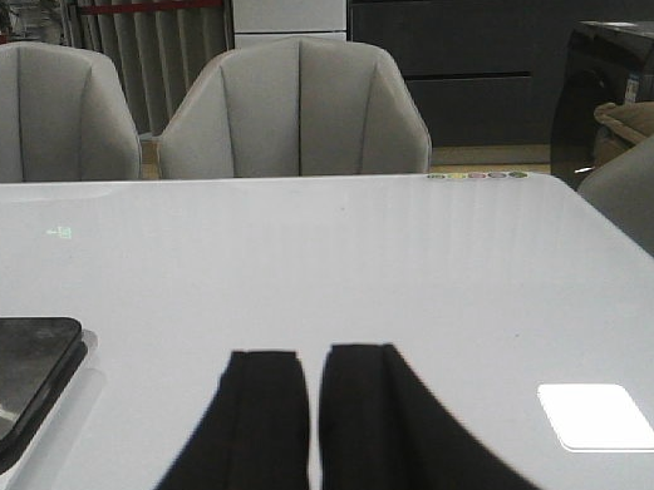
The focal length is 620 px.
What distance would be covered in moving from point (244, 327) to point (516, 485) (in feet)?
1.482

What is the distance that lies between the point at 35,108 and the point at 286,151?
1.586 feet

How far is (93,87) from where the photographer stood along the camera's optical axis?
1.109m

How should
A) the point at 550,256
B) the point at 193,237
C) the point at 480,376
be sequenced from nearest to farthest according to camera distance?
the point at 480,376, the point at 550,256, the point at 193,237

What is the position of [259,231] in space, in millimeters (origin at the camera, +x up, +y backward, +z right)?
(16, -705, -78)

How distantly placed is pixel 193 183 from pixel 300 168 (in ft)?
1.169

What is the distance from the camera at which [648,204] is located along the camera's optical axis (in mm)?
768

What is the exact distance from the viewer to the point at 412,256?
0.639 m

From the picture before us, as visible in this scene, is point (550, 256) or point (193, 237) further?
point (193, 237)

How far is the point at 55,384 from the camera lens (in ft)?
1.283

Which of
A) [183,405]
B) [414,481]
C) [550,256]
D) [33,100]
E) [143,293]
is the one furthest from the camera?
[33,100]

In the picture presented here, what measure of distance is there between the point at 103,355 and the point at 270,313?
0.139m

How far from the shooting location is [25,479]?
1.179ft

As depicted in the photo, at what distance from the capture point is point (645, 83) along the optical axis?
1.668 metres

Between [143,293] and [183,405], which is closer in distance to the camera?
[183,405]

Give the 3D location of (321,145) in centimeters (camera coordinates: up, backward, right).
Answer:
(18.8, -116.4, -1.0)

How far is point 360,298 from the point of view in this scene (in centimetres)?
55.8

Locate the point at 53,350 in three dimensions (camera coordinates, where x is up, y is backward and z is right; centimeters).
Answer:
(-7.1, -41.6, -18.5)

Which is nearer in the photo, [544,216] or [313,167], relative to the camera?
[544,216]

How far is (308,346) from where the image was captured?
48.9 cm

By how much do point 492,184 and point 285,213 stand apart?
0.286m

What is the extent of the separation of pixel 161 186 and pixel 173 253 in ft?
0.803

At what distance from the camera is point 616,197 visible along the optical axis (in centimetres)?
77.3
